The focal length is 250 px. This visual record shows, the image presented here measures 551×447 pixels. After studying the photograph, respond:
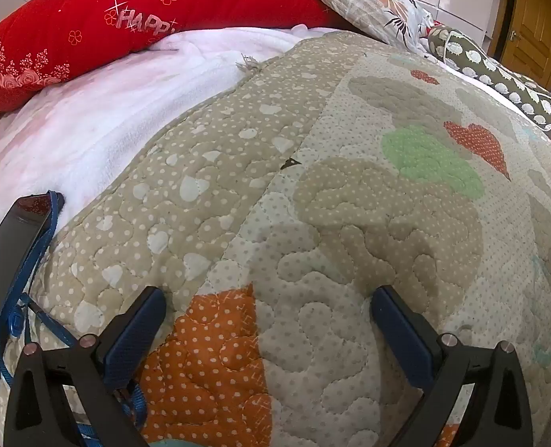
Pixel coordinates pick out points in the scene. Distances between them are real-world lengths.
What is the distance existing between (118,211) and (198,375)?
9.9cm

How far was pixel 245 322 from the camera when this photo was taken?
0.091 m

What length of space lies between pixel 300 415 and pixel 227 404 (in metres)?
0.027

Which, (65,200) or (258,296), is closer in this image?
(258,296)

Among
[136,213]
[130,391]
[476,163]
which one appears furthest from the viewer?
[476,163]

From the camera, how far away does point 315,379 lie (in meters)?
0.079

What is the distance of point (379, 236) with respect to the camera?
0.116m

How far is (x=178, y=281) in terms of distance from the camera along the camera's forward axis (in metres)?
0.100

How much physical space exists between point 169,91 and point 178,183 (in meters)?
0.142

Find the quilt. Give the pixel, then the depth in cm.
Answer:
[321,204], 12.7 cm

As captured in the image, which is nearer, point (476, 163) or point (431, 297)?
point (431, 297)

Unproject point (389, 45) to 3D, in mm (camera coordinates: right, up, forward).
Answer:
(238, 361, 363)

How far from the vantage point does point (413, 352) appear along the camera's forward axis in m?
0.066

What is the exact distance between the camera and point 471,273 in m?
0.103

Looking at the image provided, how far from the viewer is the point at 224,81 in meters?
0.209

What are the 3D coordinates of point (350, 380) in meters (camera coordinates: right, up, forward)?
(0.030, -0.061, 0.078)

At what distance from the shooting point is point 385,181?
5.41 inches

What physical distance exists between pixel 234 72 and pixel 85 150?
0.551 feet
